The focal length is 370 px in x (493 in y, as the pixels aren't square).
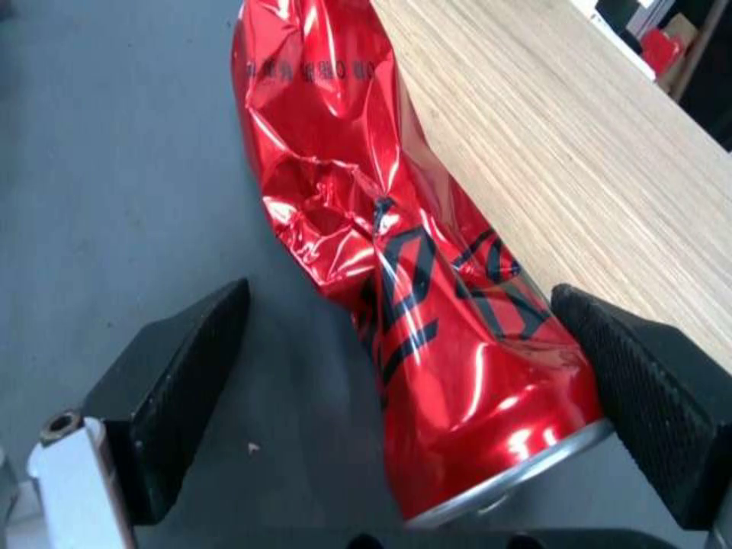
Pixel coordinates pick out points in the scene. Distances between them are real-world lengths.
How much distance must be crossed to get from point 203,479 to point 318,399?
0.036m

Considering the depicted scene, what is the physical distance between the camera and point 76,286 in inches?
4.37

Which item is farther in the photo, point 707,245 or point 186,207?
point 707,245

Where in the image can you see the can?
(396, 252)

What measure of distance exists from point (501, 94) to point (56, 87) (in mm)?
213

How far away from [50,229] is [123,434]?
0.079 meters

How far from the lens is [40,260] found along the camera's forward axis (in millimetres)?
111

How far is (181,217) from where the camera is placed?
0.127m

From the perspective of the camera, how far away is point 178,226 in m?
0.126

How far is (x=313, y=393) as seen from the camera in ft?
0.390

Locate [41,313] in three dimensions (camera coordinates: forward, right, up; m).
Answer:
(0.106, -0.094, -0.007)

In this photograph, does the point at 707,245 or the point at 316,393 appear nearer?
the point at 316,393

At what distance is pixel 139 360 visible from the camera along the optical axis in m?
0.081

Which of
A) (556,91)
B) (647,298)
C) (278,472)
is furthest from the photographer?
(556,91)

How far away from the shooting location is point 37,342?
103mm

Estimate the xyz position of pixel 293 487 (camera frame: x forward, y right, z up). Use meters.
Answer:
(0.108, -0.022, -0.045)

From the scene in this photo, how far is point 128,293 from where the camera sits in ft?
0.374

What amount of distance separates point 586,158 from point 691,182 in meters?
0.089
